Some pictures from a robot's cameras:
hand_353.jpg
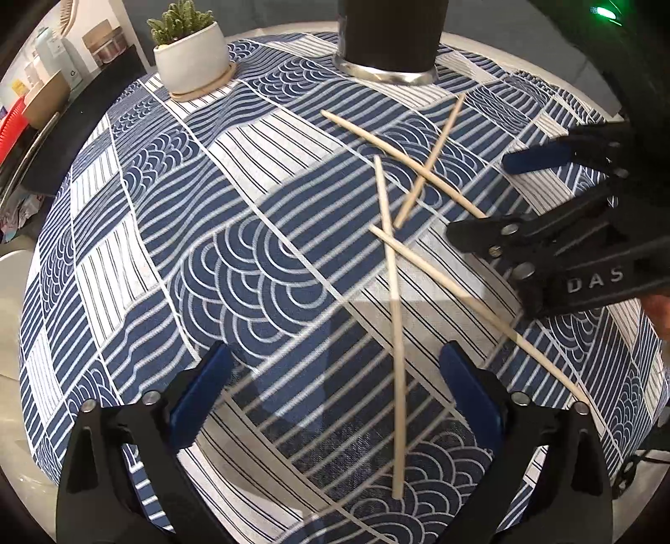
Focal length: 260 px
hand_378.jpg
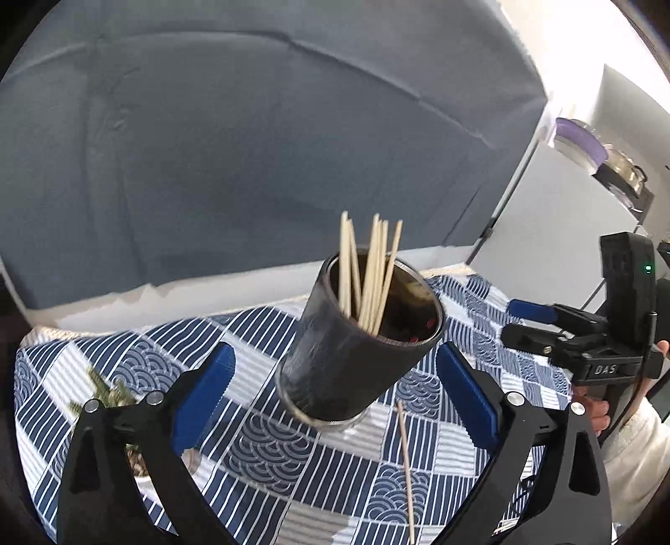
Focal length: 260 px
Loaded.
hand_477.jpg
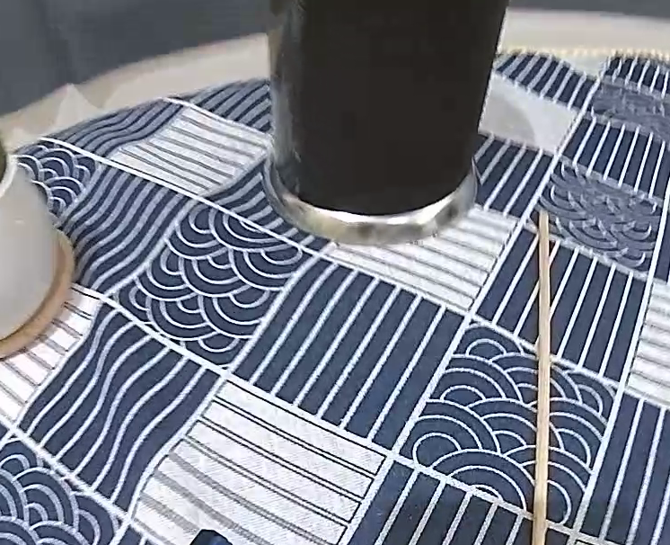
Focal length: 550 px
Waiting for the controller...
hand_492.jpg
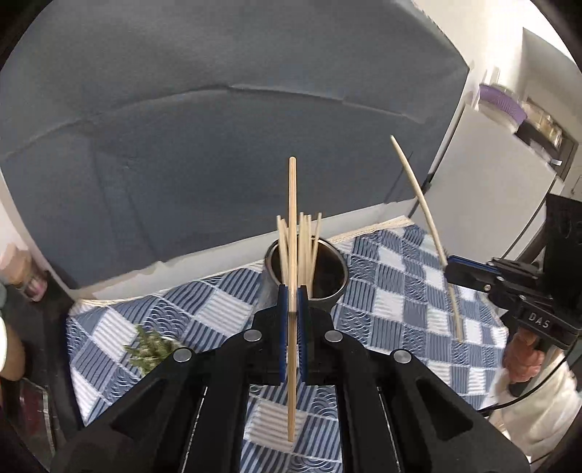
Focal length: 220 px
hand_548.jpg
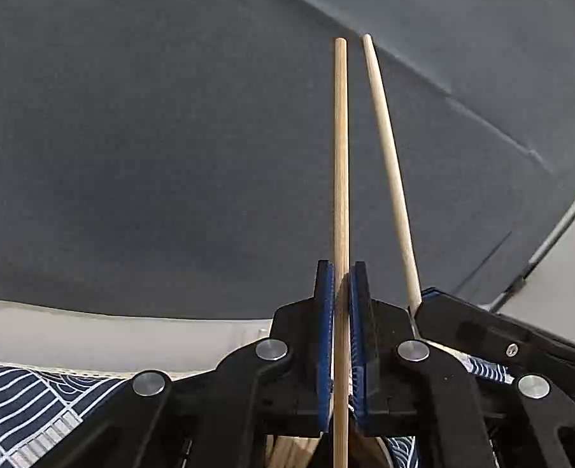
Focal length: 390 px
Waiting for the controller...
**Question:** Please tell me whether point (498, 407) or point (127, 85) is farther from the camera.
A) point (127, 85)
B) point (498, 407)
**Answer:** A

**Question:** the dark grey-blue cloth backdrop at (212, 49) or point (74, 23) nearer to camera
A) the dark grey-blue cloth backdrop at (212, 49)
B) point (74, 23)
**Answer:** B

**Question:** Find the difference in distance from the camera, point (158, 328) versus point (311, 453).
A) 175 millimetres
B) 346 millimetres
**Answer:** A

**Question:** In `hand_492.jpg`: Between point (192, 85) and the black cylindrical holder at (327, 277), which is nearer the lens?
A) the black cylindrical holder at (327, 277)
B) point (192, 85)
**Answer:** B

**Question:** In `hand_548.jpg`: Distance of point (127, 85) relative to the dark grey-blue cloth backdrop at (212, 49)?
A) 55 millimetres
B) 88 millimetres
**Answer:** A

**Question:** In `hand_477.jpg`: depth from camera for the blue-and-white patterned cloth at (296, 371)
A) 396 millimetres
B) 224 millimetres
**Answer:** B

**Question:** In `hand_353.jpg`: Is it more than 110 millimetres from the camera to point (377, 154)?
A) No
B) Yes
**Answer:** B

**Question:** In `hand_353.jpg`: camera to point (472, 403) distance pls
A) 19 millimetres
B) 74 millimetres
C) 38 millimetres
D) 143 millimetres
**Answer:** B

